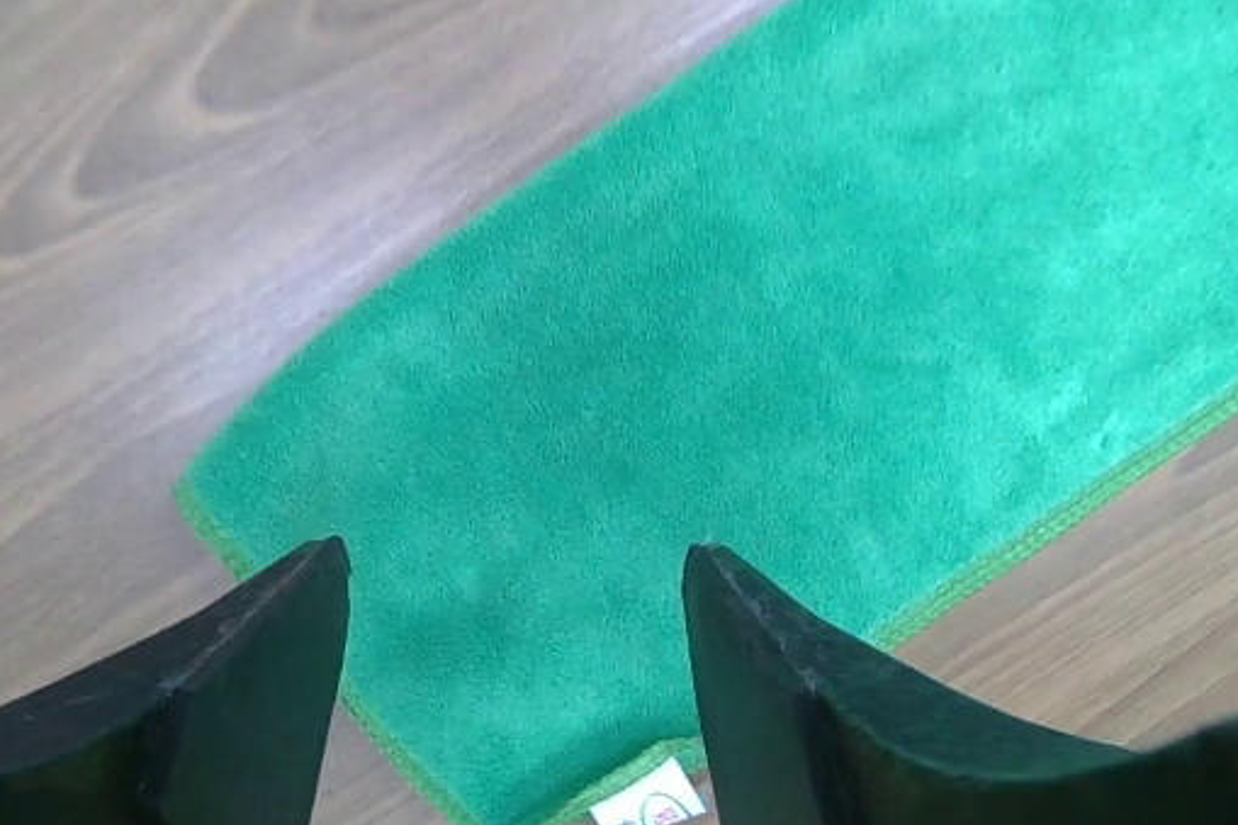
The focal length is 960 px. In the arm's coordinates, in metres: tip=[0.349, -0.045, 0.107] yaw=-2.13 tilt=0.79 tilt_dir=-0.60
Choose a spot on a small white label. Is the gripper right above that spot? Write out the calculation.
Small white label: pixel (648, 801)
Spot straight below the gripper: (514, 484)
Error right in the picture ≈ 0.033 m
Error up in the picture ≈ -0.083 m
Picture right, in the arm's axes = (cos(yaw), sin(yaw)) = (cos(-2.13), sin(-2.13)) = (-0.531, -0.848)
Picture up, in the arm's axes = (-sin(yaw), cos(yaw)) = (0.848, -0.531)
Move = error right × picture right + error up × picture up = 0.033 × (-0.531, -0.848) + (-0.083) × (0.848, -0.531) = (-0.088, 0.016) m
Target = tip + move = (0.349, -0.045) + (-0.088, 0.016) = (0.261, -0.029) m
Length of the move = √((-0.088)² + 0.016²) = 0.089 m
Lined up (within 0.02 m)? 0.089 ≥ 0.02, so no
